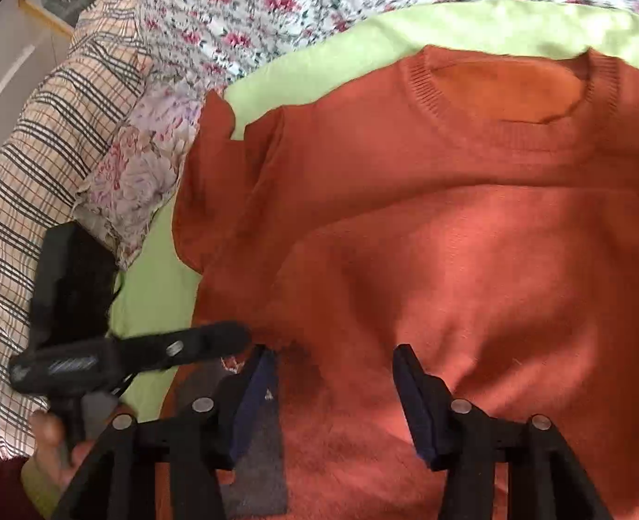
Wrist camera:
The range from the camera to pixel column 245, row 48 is 0.37 meters.
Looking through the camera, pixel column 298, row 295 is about 0.16 meters away.
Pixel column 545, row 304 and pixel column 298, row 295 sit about 0.14 meters from each other.
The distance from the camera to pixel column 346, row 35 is 0.27 meters.
